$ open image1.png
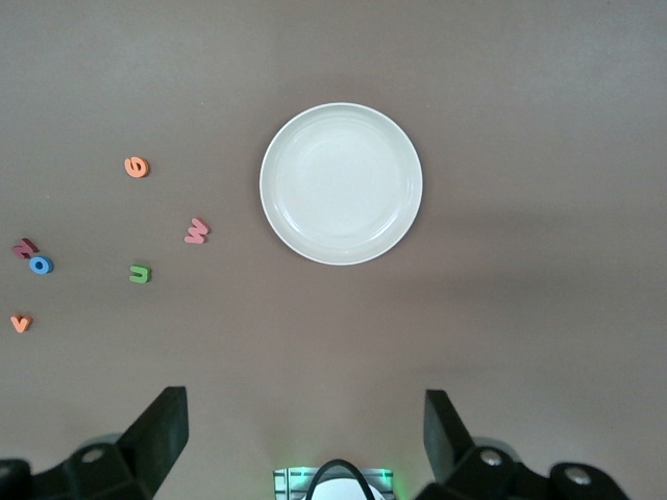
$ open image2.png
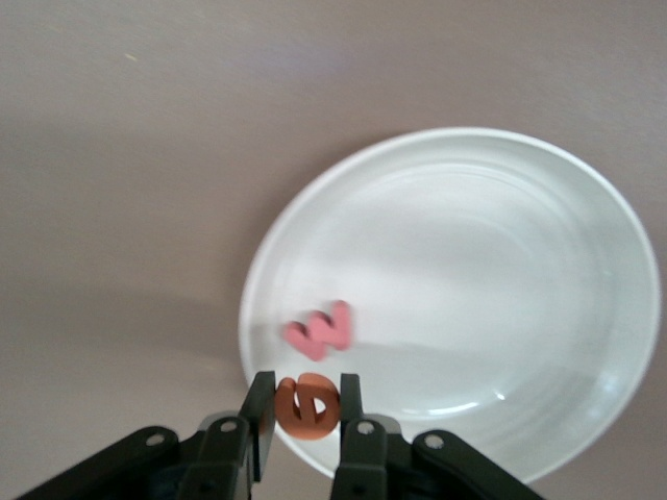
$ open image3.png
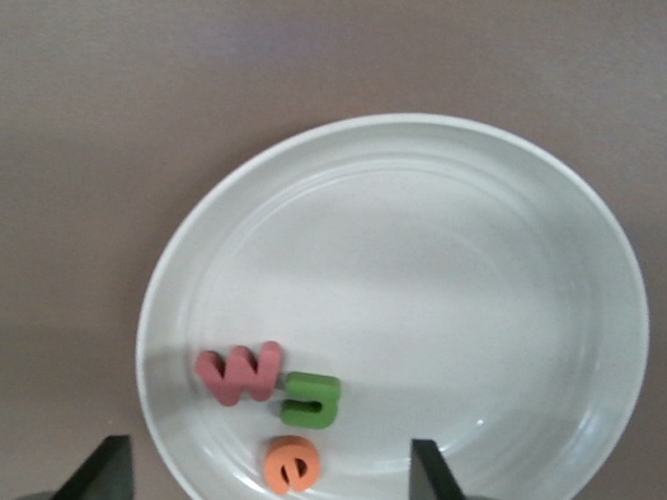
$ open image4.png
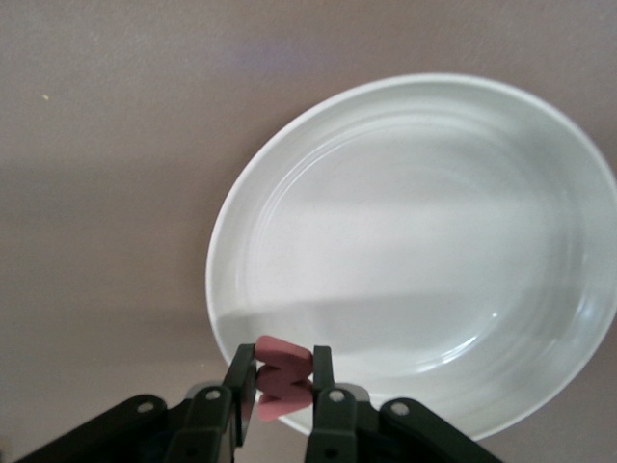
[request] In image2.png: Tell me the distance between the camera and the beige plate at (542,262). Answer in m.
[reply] 0.204m.
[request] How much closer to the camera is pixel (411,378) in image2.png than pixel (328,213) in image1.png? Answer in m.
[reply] 0.299m.
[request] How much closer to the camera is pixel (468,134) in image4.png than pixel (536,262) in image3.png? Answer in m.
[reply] 0.033m.
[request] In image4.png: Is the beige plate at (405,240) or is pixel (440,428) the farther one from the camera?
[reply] The beige plate at (405,240).
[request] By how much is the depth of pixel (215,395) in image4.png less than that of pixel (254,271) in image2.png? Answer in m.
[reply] 0.065m.
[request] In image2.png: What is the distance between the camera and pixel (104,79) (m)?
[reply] 0.182m.
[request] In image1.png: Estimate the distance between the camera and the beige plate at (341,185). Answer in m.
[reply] 0.512m.
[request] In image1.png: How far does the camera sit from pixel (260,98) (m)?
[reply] 0.484m.
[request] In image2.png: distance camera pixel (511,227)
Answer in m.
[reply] 0.199m.
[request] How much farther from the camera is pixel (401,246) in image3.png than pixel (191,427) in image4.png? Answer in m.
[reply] 0.099m.
